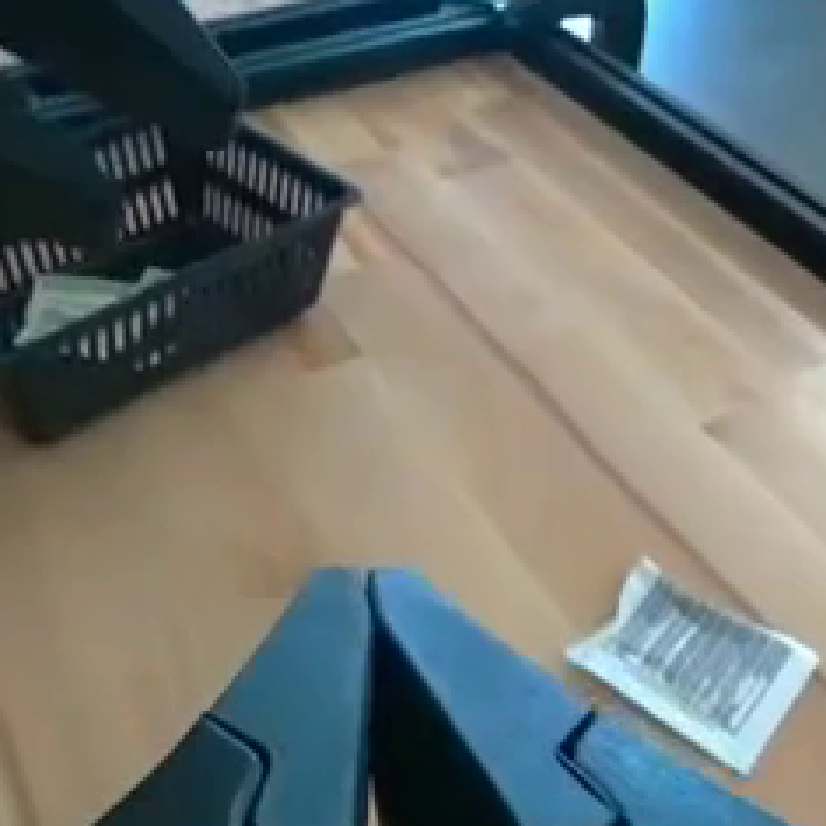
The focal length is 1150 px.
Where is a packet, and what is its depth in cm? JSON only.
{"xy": [698, 659], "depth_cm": 32.1}
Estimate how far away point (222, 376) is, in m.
0.42
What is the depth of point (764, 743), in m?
0.30
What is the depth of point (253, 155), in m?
0.45
